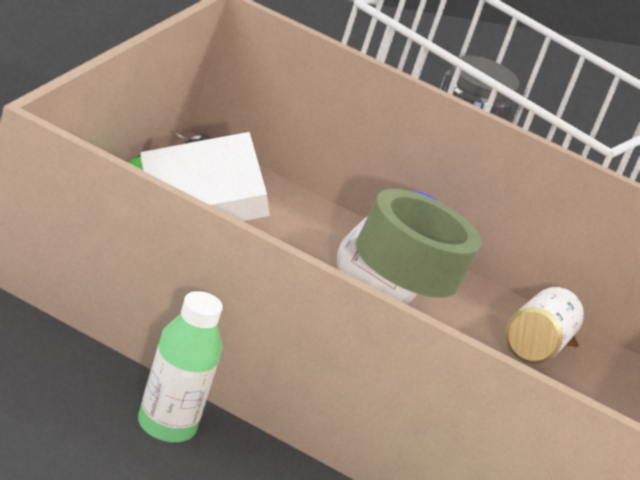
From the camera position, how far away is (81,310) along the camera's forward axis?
1.37 m

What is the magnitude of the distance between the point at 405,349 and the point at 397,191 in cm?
24.4

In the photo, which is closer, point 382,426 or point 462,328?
point 382,426

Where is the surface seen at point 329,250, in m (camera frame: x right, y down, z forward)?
(0.010, 0.011, 1.606)

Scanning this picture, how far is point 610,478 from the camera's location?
1217 mm

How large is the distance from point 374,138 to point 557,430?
1.653 feet

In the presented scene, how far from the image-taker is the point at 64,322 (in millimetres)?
1387

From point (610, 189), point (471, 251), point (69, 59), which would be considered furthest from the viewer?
point (69, 59)

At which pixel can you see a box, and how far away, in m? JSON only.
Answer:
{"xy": [214, 174], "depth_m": 1.452}

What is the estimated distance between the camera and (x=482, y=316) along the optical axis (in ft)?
5.20

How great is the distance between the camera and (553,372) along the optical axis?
153.6cm

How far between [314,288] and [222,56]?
0.48 metres

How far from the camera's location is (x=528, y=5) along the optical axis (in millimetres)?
4272

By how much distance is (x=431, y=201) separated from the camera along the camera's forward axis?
1.47m

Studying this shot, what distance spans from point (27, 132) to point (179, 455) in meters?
0.30

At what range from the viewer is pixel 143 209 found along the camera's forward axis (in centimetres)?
130.4

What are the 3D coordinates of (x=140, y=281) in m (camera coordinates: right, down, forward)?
(-0.150, 0.035, 1.334)

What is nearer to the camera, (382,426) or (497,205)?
(382,426)
